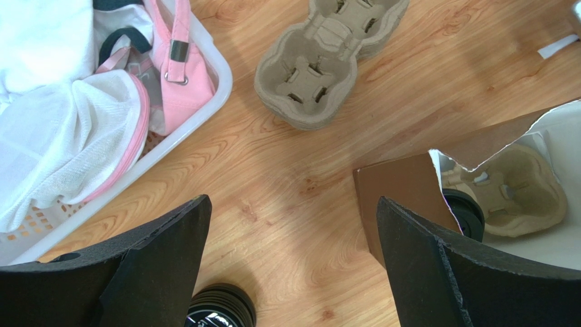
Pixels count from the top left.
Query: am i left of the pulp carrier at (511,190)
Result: yes
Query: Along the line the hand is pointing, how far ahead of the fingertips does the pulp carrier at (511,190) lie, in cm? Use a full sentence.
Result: Along the gripper's pointing direction, the pulp carrier at (511,190) lies ahead of the fingertips by 13.1 centimeters.
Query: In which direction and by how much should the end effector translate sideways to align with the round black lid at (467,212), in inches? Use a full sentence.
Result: The side-to-side move that centers the gripper on the round black lid at (467,212) is 5.9 inches right.
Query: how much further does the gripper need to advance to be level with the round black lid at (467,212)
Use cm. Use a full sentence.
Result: Projected onto the approach axis, the distance from the fingertips to the round black lid at (467,212) comes to 5.2 centimeters.
